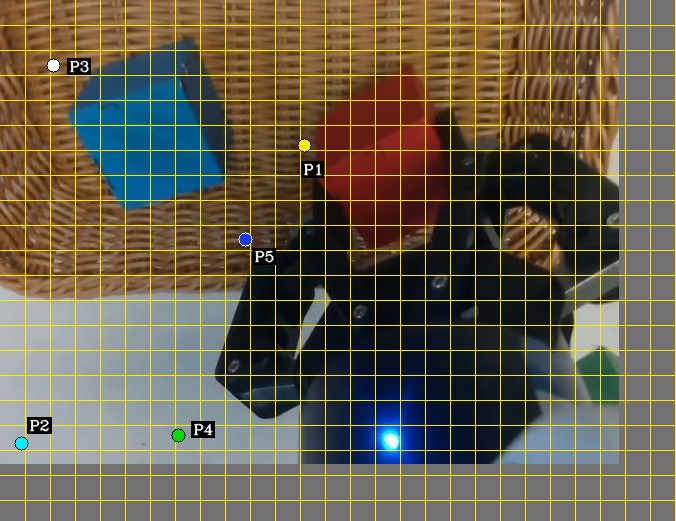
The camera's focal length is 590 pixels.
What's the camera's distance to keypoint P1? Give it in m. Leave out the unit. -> 0.307
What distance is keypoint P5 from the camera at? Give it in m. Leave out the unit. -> 0.305
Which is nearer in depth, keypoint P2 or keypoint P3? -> keypoint P3
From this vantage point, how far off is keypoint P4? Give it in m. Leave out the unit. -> 0.477
